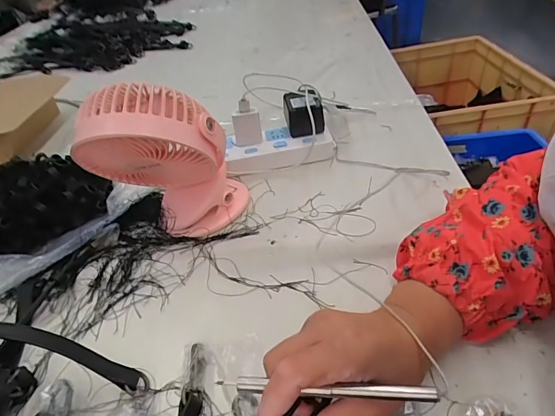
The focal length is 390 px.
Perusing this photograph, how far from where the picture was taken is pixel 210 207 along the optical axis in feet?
1.542

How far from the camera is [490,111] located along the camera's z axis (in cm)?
117.4

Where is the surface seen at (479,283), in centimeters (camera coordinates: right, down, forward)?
(15.5, 5.8, 30.1)

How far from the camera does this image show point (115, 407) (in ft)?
1.067

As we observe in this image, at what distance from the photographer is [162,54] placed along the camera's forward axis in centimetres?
93.6

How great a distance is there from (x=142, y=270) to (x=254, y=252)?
0.122 m

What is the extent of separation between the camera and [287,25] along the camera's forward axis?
827mm

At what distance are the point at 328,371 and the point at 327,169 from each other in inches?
13.60

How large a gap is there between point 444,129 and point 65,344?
117.3 centimetres

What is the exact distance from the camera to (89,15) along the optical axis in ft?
3.951

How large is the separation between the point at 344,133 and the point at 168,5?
3.133ft

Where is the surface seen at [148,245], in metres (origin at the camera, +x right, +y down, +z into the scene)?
(-0.147, 0.043, 0.447)

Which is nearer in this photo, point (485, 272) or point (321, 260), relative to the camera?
point (485, 272)

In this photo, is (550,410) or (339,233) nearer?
(550,410)

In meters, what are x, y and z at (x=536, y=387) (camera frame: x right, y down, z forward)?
(0.199, 0.138, 0.300)

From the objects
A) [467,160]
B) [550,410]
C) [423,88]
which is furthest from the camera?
[423,88]

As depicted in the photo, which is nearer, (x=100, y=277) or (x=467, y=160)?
(x=100, y=277)

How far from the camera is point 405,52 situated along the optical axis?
4.950ft

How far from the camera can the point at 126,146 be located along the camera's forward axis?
35.2 centimetres

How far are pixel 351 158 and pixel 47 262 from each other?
395 mm

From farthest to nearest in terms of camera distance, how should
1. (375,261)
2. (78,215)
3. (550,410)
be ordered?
(78,215), (375,261), (550,410)

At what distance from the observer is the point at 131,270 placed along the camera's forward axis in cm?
42.0

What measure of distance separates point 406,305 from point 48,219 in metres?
0.409
